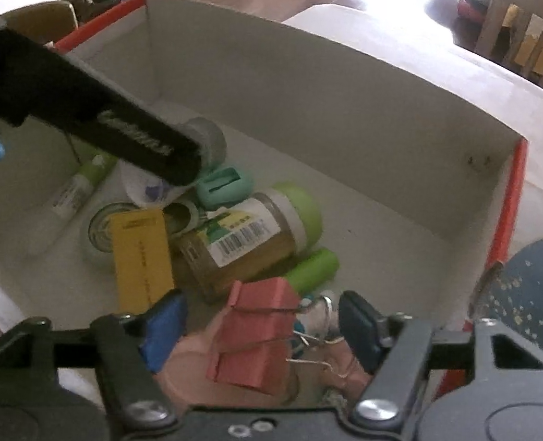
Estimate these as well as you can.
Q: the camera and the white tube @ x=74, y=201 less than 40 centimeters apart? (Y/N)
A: Y
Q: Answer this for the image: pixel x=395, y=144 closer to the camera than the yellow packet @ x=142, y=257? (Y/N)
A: N
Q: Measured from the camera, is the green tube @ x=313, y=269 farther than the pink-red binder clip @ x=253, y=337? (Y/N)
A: Y
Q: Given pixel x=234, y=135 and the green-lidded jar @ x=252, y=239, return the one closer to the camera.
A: the green-lidded jar @ x=252, y=239
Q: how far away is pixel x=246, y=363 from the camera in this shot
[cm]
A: I'd say 15 centimeters.
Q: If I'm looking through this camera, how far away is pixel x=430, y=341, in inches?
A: That's 3 inches.
